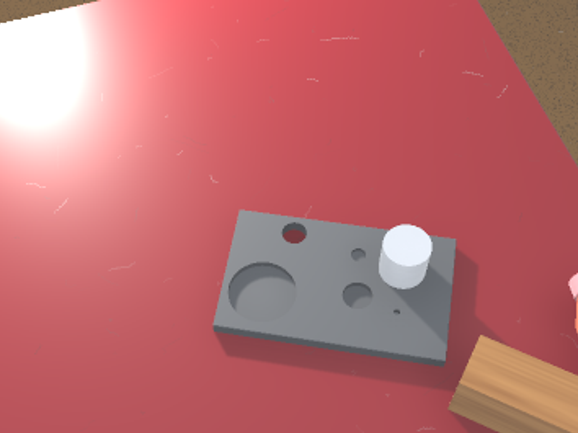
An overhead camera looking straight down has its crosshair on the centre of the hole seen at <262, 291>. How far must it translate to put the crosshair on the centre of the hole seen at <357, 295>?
approx. 7 centimetres
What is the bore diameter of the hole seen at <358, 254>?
approx. 1 centimetre
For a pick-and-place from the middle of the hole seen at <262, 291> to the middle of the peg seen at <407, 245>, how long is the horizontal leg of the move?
approx. 11 centimetres
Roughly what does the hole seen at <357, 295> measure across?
approx. 2 centimetres
